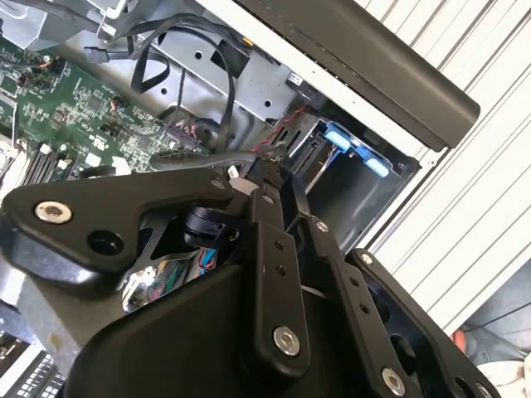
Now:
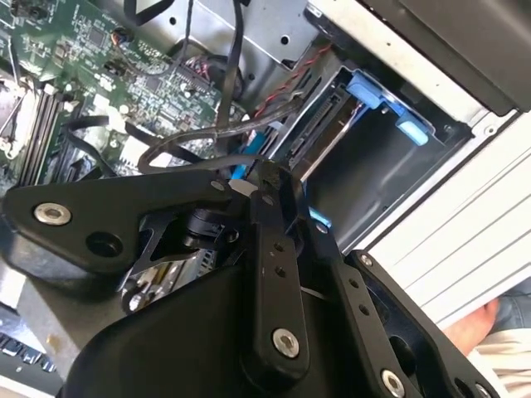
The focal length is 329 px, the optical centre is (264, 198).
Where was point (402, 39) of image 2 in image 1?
[363, 98]
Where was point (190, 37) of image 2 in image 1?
[180, 104]
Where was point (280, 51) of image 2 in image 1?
[264, 112]
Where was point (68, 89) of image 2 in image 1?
[62, 148]
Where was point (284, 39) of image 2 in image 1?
[268, 103]
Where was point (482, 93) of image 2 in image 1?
[421, 135]
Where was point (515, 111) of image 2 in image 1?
[446, 148]
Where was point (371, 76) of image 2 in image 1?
[341, 126]
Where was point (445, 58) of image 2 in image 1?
[393, 111]
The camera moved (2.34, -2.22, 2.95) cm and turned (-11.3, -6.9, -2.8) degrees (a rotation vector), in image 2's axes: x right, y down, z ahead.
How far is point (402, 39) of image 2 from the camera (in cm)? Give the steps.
Same point in image 1: (363, 98)
Lens distortion: small
Corrected for the turn = (363, 98) rotated by (11.3, 6.9, 2.8) degrees = (426, 21)
Shift in x = 426 − 402 = 24 px
Pixels from centre = 426 − 264 = 162 px
Depth = (focal length × move right − pixels from centre × move ahead) / shift = (329 × 2.34 − 162 × 2.95) / 24 = (769.86 − 477.9) / 24 = 291.96 / 24 = 12.2 cm
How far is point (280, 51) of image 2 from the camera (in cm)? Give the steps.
Same point in image 1: (264, 112)
Lens distortion: small
Corrected for the turn = (264, 112) rotated by (11.3, 6.9, 2.8) degrees = (312, 38)
Shift in x = 312 − 280 = 32 px
Pixels from centre = 312 − 264 = 48 px
Depth = (focal length × move right − pixels from centre × move ahead) / shift = (329 × 2.34 − 48 × 2.95) / 32 = (769.86 − 141.6) / 32 = 628.26 / 32 = 19.6 cm
